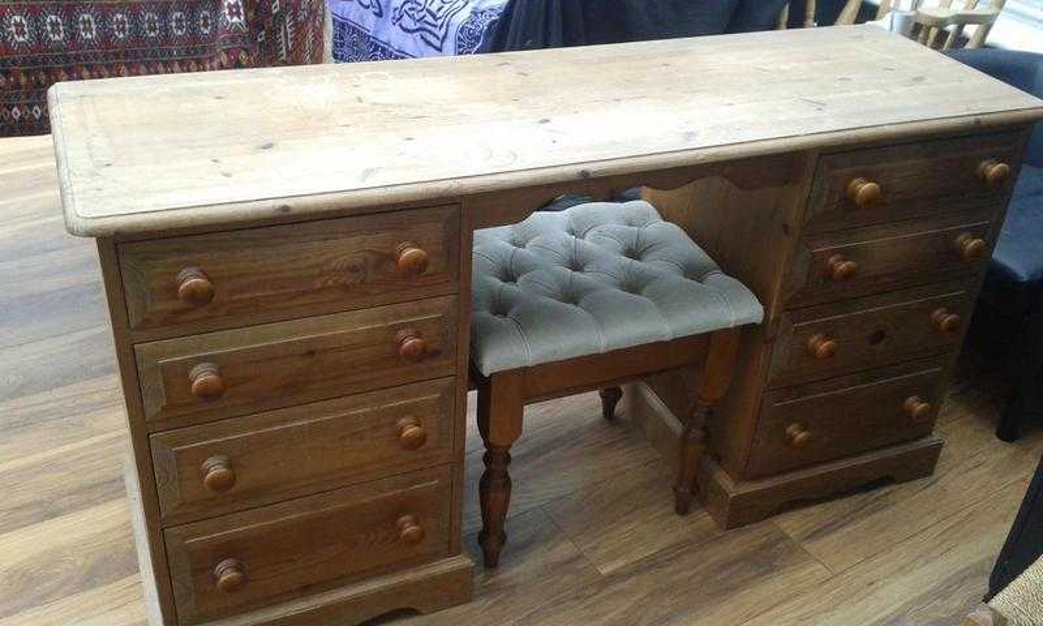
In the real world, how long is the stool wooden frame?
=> Somewhere around 0.41 metres.
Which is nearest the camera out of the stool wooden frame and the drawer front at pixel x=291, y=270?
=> It looks like the drawer front is nearer.
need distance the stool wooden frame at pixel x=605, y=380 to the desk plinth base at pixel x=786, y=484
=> roughly 0.44 metres
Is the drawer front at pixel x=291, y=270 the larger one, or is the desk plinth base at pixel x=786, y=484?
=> In real life, the desk plinth base.
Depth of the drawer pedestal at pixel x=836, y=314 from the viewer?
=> 2.52 metres from the camera.
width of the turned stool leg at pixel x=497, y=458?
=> About 0.04 metres across.
